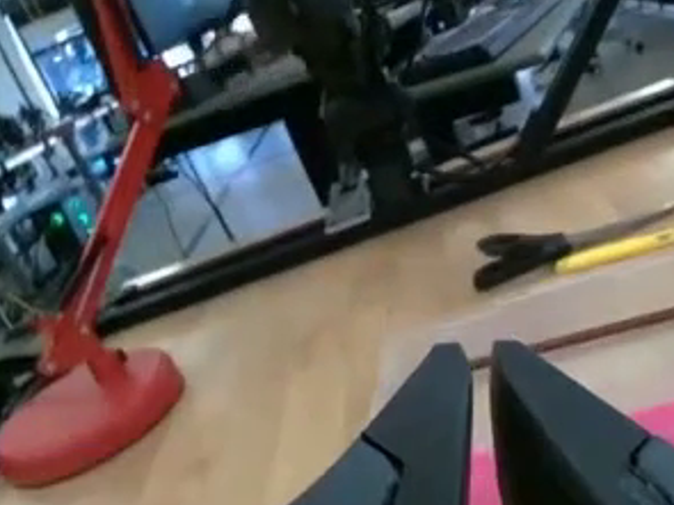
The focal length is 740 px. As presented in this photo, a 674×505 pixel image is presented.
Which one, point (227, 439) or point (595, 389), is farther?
point (227, 439)

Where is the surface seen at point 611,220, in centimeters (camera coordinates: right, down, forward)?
(22.5, -2.6, 58.7)

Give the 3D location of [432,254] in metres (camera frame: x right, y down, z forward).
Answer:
(0.089, 0.002, 0.675)

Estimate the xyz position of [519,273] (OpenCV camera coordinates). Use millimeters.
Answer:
(143, 16, 568)

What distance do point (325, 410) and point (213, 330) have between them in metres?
0.249

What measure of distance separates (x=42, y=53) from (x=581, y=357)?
503.1 centimetres

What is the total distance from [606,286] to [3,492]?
47.4 cm

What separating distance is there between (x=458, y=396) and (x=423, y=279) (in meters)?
0.553

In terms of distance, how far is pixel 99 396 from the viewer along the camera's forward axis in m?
0.616

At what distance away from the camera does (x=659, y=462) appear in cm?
6.6

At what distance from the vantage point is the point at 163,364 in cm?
63.5

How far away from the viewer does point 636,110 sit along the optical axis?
765mm

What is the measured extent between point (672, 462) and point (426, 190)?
2.369ft

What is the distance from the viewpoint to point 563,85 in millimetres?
747

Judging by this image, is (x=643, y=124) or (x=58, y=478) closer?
(x=58, y=478)

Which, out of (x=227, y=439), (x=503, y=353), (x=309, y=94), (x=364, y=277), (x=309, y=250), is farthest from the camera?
(x=309, y=94)

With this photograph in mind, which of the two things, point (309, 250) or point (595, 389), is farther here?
point (309, 250)

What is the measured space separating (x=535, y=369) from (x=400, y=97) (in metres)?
0.660

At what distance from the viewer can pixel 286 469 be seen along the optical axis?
1.511 feet

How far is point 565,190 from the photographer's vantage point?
69.1 cm

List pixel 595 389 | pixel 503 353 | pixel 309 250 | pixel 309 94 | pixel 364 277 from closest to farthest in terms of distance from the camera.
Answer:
pixel 503 353
pixel 595 389
pixel 364 277
pixel 309 250
pixel 309 94

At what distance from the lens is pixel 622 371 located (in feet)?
1.299

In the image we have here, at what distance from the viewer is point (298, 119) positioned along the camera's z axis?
1224 mm
